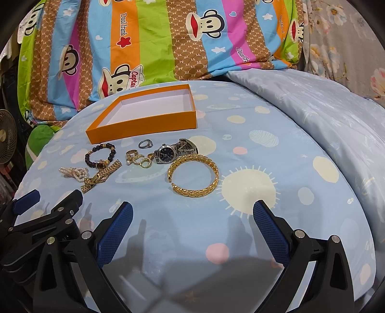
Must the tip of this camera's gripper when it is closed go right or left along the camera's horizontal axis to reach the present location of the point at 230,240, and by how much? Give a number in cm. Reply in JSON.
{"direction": "right", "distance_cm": 3.1}

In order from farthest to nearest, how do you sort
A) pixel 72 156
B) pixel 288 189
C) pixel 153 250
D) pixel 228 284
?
pixel 72 156 → pixel 288 189 → pixel 153 250 → pixel 228 284

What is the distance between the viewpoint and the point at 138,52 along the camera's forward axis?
0.481 metres

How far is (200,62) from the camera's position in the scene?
515 mm

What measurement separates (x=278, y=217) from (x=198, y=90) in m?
0.428

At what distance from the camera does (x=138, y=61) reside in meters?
0.493

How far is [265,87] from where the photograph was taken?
0.333 m

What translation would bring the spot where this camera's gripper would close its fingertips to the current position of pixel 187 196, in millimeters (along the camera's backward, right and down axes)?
(-21, -8, -2)

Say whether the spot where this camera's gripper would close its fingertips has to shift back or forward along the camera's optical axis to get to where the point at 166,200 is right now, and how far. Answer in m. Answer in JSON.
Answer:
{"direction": "forward", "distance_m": 0.019}

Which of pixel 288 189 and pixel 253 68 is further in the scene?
pixel 253 68

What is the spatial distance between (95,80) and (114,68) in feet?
0.358

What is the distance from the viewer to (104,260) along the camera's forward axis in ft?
0.184

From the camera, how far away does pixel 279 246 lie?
6.5 cm

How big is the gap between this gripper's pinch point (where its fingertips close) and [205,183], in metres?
0.037

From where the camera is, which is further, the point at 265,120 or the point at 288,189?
the point at 265,120

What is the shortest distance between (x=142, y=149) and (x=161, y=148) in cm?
4.5

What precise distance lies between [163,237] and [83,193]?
0.420 ft

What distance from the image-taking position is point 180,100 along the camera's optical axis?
0.353m

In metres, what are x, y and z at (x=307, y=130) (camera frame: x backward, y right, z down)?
(-0.214, 0.215, -0.059)

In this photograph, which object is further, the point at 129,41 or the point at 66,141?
the point at 129,41

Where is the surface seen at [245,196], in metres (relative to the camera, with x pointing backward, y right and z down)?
(-0.143, 0.053, 0.035)

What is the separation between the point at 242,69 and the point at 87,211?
2.254 feet

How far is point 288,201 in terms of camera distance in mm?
131

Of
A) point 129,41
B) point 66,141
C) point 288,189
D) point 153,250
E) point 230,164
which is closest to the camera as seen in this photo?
point 153,250

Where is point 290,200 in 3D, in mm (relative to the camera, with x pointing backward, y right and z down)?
(-131, 103, 41)

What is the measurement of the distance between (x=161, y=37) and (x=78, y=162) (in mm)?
616

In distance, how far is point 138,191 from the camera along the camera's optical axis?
0.158 metres
